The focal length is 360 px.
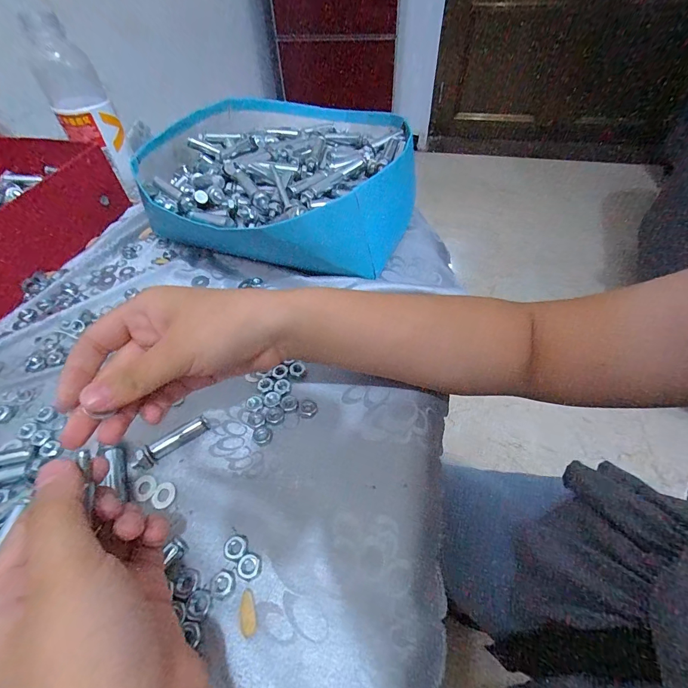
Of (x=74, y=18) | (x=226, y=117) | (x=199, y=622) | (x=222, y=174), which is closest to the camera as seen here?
(x=199, y=622)

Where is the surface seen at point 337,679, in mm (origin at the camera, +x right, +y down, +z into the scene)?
(-3, 172, 183)

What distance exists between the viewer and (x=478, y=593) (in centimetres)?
36.1

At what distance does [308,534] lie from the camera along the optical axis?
0.733ft

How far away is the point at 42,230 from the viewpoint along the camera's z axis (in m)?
0.402

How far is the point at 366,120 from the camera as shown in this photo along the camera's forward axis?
1.531 ft

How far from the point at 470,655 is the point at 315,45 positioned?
98.8 centimetres

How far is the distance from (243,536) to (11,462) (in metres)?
0.176

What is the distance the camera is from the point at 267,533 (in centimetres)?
22.5

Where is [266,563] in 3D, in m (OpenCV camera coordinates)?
(-0.046, 0.132, 0.215)

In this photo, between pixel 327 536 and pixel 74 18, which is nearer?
pixel 327 536

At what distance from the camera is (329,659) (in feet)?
0.615

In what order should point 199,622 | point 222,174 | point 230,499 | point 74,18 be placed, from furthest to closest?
point 74,18, point 222,174, point 230,499, point 199,622

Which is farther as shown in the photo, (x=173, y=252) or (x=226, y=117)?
(x=226, y=117)

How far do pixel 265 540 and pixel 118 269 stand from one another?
33.9 centimetres

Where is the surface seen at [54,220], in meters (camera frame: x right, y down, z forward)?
(-0.330, -0.141, 0.408)

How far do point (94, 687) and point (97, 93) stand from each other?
0.594 meters

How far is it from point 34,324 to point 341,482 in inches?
12.71

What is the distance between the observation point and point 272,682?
0.593ft

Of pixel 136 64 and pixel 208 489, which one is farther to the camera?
pixel 136 64

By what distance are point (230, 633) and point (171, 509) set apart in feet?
0.268

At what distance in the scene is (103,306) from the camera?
35.5cm

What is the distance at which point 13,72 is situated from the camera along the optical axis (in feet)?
2.888
